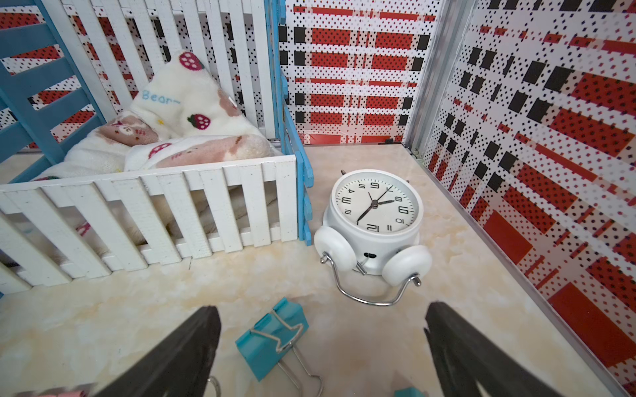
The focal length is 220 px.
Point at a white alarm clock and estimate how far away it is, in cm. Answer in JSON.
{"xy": [367, 236], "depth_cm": 21.4}
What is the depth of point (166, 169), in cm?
18.6
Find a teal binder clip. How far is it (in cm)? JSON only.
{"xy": [272, 336], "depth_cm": 16.5}
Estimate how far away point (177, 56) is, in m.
0.329
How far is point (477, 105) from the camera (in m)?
0.370
